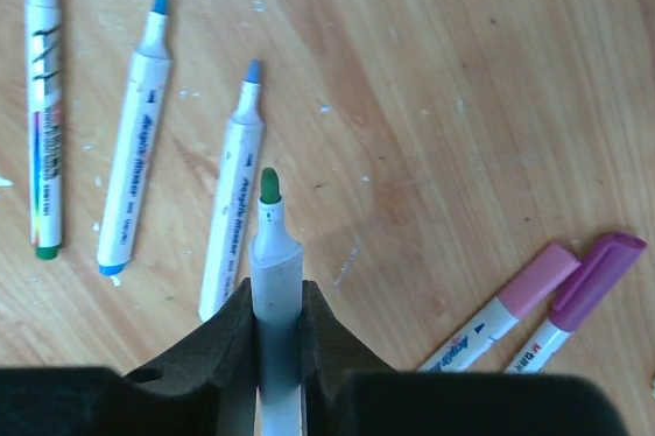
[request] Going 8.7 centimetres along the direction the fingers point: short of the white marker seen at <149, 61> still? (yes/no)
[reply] no
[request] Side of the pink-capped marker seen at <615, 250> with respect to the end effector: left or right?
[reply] right
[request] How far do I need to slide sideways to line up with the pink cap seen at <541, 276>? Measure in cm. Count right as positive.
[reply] +9.5
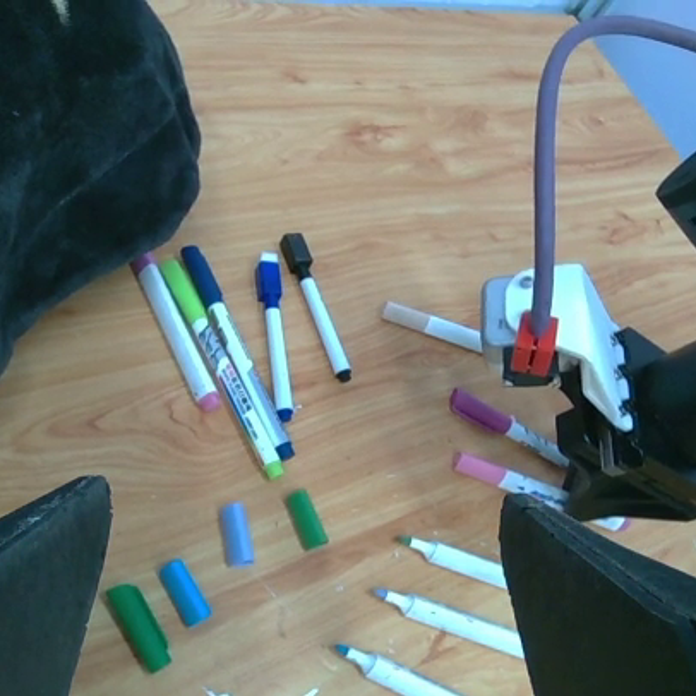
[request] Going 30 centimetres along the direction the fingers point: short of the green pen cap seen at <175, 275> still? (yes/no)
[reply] no
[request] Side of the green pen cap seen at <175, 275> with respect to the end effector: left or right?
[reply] left
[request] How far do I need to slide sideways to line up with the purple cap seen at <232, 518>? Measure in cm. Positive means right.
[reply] -3.8
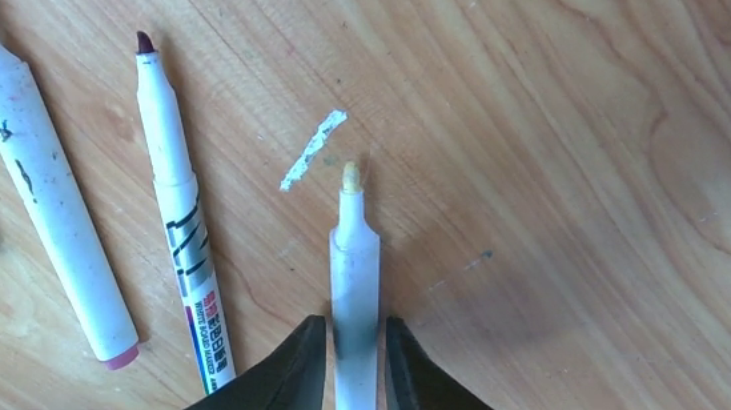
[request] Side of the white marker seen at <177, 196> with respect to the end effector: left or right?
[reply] left
